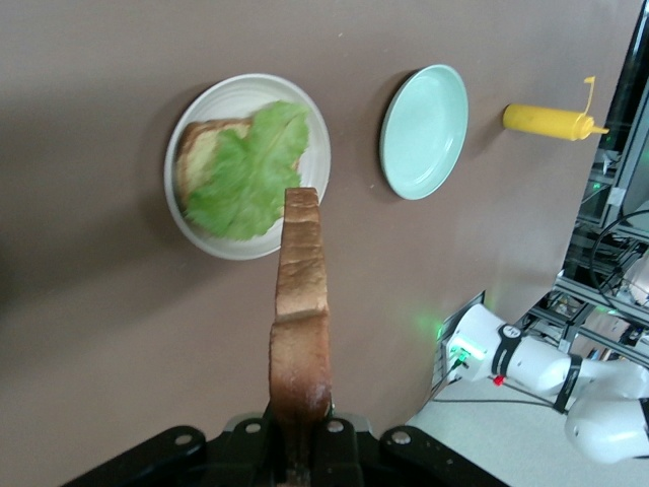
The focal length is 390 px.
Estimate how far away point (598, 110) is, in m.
1.150
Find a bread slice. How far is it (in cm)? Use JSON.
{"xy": [300, 369], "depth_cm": 12.1}
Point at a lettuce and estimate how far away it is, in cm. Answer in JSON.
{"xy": [237, 205], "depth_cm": 41.5}
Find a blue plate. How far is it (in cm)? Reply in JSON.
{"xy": [427, 119], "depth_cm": 61.7}
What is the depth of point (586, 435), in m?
0.757
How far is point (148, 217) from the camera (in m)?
0.393
